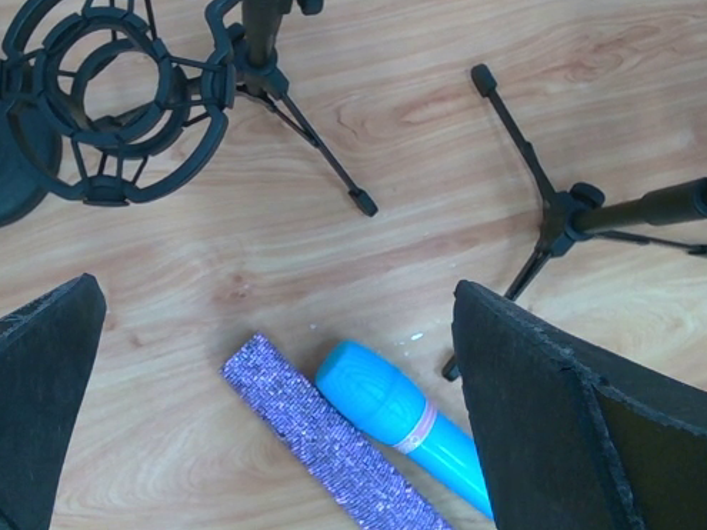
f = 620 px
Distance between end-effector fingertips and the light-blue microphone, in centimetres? roughly 23.8 cm
